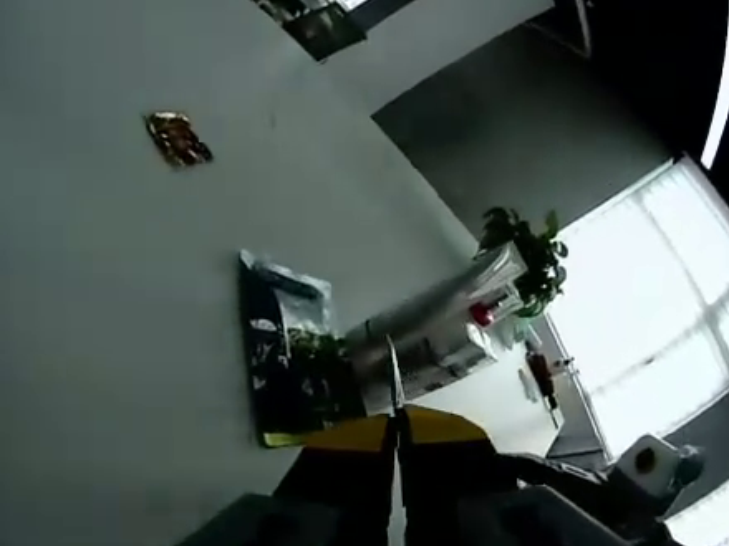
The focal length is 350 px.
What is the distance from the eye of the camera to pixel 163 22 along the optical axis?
314mm

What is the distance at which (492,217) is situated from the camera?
1.198 metres

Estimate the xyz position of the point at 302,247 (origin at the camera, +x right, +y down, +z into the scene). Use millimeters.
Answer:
(-66, -27, 369)

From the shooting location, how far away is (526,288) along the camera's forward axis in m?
1.008

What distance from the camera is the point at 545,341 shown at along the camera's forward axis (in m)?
2.214

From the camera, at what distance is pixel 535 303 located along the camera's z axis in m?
1.033

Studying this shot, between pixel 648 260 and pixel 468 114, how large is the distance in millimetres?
2187

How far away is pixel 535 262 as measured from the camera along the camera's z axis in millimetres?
1006

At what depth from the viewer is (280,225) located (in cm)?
35.4

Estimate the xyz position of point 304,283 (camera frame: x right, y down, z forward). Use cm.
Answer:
(-5.8, 1.1, 33.3)

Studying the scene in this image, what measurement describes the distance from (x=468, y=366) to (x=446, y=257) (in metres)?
0.669

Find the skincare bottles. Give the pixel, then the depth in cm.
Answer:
(540, 369), 135.6 cm

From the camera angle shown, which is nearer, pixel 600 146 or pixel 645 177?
pixel 645 177

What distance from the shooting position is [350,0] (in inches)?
175.04

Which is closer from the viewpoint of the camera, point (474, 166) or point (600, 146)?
point (600, 146)

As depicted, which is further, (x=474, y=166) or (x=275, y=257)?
(x=474, y=166)

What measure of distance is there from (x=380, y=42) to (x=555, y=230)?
86.46 inches

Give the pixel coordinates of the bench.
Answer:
(37, 265)

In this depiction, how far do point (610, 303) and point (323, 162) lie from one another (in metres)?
2.376
